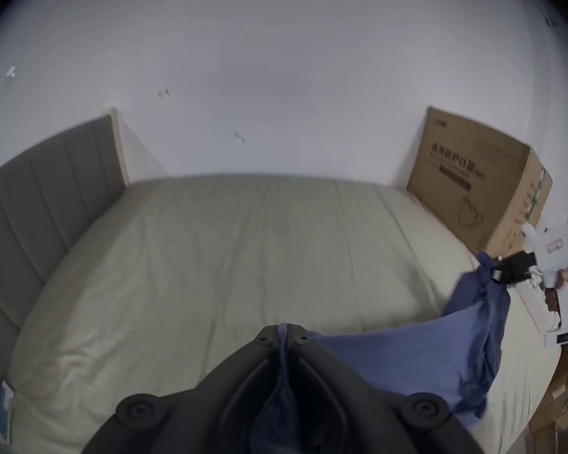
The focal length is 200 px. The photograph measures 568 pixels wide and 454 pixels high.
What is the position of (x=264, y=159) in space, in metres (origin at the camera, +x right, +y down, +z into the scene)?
(-0.086, -0.307, 0.889)

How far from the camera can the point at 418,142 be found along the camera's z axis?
892 mm

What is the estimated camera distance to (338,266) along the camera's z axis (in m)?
0.464

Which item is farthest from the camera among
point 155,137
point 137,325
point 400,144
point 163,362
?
point 400,144

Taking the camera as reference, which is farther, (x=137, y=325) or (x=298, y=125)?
(x=298, y=125)

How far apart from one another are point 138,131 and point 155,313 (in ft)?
2.742

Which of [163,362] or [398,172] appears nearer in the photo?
[163,362]

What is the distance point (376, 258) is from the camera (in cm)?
49.7

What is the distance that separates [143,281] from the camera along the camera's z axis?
14.41 inches

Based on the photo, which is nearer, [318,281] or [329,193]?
[318,281]

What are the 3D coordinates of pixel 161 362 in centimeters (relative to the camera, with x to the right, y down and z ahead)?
(-20.0, 21.5, 23.8)

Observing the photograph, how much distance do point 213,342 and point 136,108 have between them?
3.188ft

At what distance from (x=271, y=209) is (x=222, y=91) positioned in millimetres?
544

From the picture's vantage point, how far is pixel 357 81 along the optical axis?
71.3 cm

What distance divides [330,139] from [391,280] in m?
0.680

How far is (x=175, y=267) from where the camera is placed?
1.353ft

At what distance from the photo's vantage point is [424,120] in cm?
82.1

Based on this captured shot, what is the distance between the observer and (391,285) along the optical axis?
425 millimetres

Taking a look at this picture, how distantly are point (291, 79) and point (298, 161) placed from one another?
14.68 inches

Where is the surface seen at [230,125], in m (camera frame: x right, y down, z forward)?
(-0.224, -0.435, 0.782)

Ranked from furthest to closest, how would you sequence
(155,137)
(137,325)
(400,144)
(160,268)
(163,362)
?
1. (400,144)
2. (155,137)
3. (160,268)
4. (137,325)
5. (163,362)

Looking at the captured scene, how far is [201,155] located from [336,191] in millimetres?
611

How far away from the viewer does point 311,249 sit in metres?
0.505
